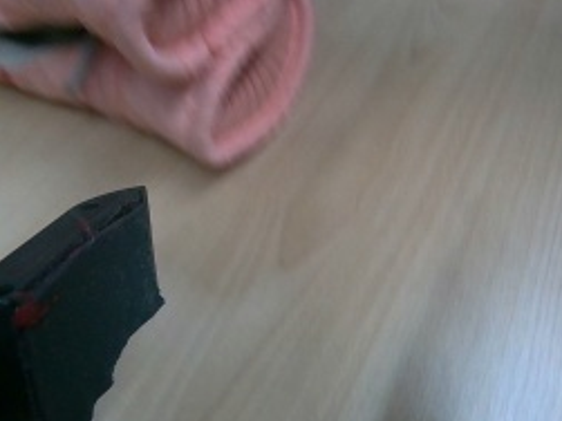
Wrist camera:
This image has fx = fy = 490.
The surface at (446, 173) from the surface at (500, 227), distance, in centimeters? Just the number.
2.9
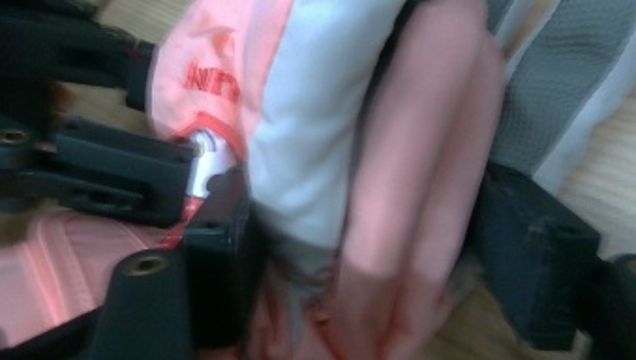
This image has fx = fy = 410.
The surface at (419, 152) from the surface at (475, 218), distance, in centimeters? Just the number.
2.5
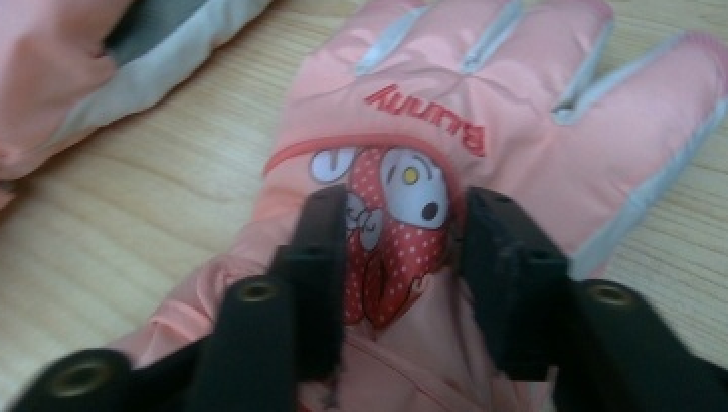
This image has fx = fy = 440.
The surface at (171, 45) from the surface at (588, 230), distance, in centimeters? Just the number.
13.2
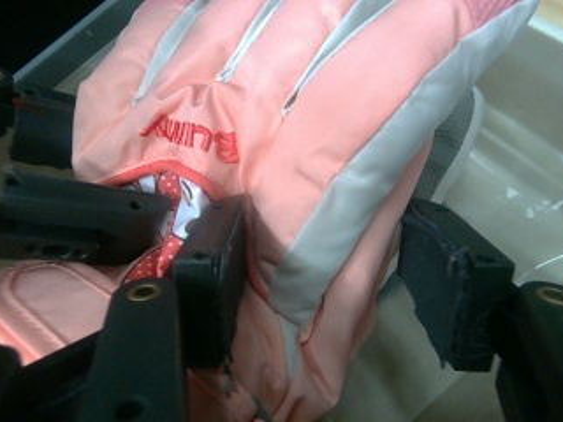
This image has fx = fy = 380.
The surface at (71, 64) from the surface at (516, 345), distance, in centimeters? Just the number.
17.7
